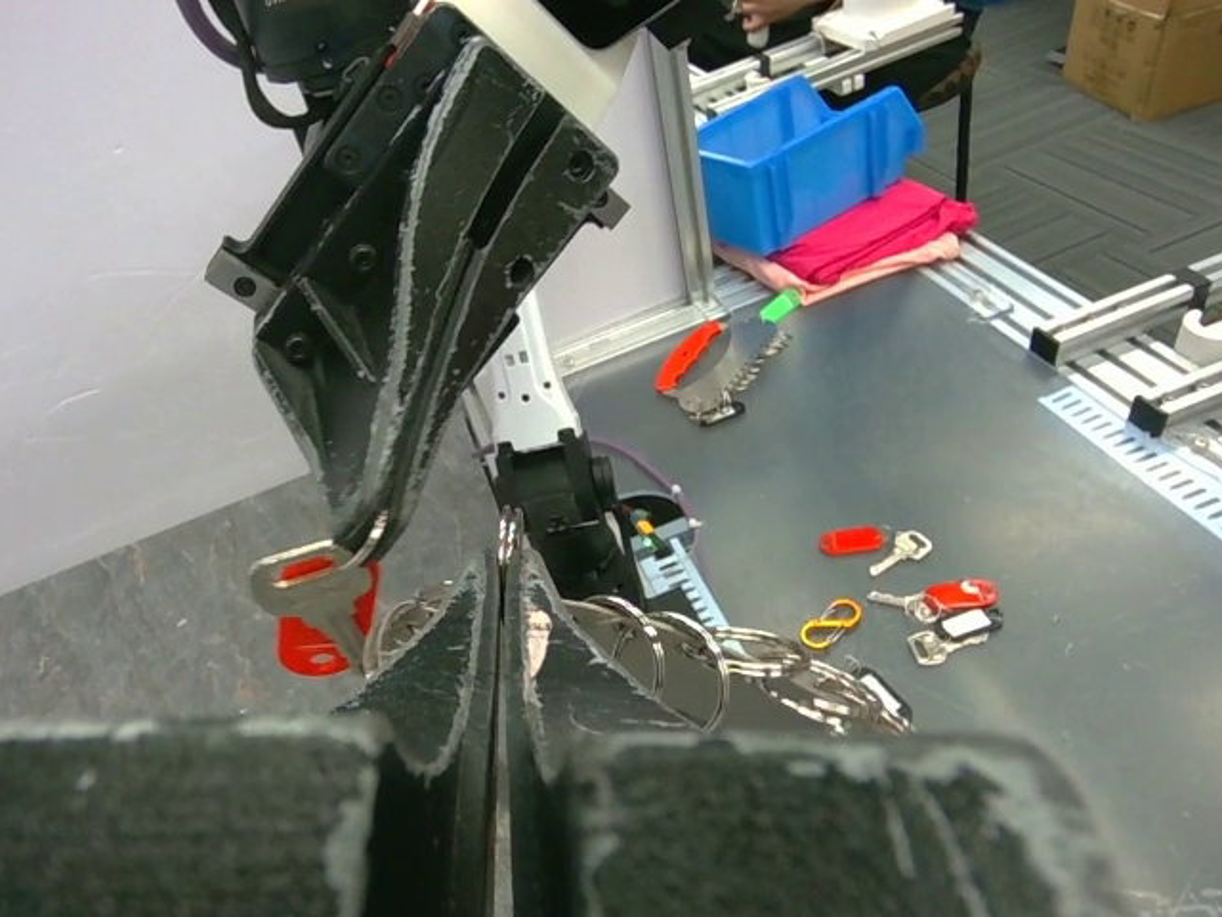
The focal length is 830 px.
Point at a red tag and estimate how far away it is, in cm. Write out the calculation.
Position in the image: (862, 539)
Edges: (819, 545), (889, 536)
Size in the image = sqrt((889 - 819)^2 + (545 - 536)^2) = 71 px
True size: about 5.5 cm
Depth = focal length * true size / size in the image = 830 * 5.5 / 71 = 64.3 cm
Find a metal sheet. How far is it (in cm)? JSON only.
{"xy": [1144, 673], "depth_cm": 52.5}
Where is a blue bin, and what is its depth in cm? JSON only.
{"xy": [800, 157], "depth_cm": 85.2}
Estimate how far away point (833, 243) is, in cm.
89.6
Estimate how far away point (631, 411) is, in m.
0.841
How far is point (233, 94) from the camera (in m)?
0.706
